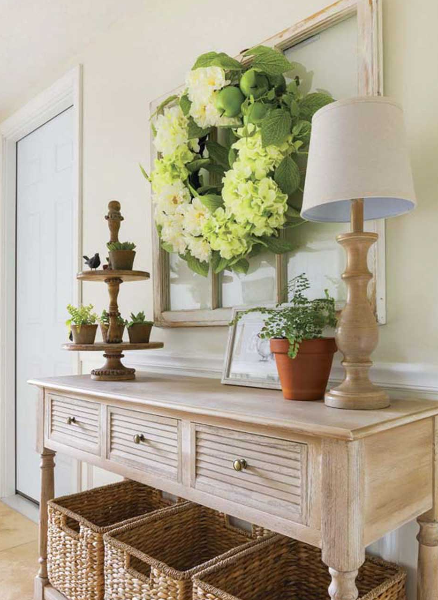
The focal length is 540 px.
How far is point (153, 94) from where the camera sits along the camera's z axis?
2.22 metres

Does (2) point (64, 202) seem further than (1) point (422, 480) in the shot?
Yes

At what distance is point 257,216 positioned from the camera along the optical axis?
1565mm

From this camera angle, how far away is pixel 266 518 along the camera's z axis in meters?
1.14

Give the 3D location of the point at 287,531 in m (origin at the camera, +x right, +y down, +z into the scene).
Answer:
(0.14, 0.47, 1.10)

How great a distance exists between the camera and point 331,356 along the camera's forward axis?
1329 mm

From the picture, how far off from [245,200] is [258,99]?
0.32 m

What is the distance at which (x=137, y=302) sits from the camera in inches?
90.7

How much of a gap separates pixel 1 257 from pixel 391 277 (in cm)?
282

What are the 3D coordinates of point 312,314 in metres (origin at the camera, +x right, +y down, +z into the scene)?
(0.23, 0.04, 1.33)

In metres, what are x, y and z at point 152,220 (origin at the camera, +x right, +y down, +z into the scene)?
(-0.27, -0.33, 2.19)

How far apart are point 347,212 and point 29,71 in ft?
7.65

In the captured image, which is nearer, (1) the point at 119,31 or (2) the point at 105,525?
(2) the point at 105,525

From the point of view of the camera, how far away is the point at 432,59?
134 cm

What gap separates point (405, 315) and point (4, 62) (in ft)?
8.39

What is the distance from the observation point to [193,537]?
1.85m

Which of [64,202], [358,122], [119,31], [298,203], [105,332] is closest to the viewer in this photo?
[358,122]

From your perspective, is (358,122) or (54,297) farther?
(54,297)

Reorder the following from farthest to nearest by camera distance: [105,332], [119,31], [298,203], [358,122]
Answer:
[119,31] → [105,332] → [298,203] → [358,122]

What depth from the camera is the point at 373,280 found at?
55.7 inches

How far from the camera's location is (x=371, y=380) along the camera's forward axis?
4.72 feet

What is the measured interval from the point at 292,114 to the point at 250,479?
3.30ft

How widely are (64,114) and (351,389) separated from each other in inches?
100
